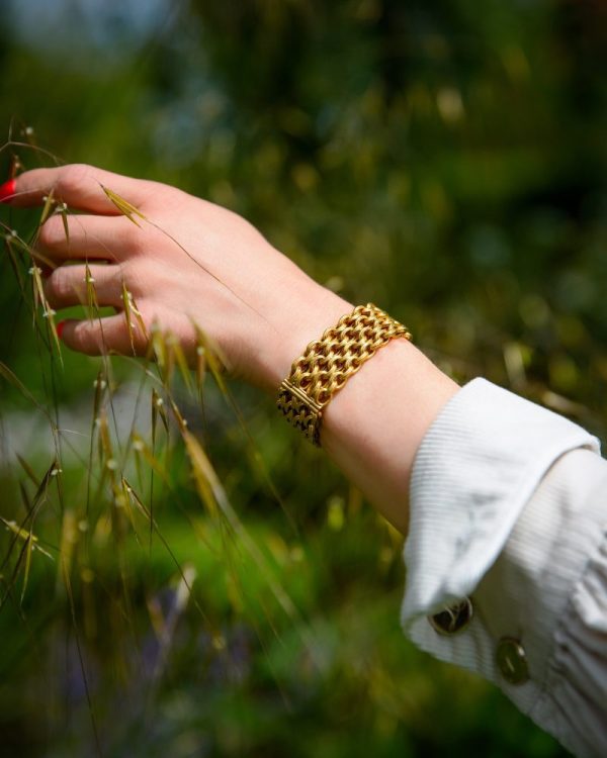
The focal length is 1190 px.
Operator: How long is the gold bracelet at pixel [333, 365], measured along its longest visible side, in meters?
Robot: Approximately 0.070 m.
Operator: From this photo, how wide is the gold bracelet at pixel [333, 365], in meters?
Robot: Approximately 0.025 m.
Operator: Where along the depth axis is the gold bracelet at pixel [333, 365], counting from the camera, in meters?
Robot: Approximately 0.565 m.
